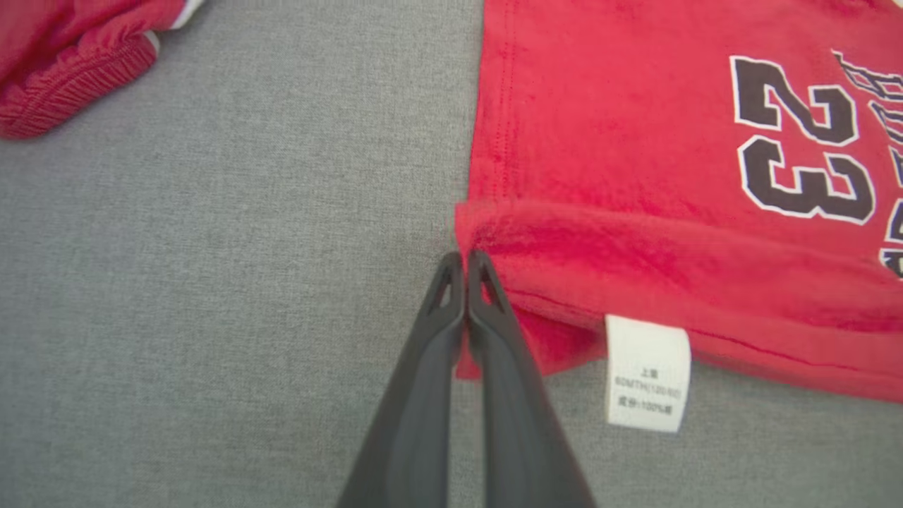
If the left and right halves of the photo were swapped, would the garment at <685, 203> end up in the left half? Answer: yes
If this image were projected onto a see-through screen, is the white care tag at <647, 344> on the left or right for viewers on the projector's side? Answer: right
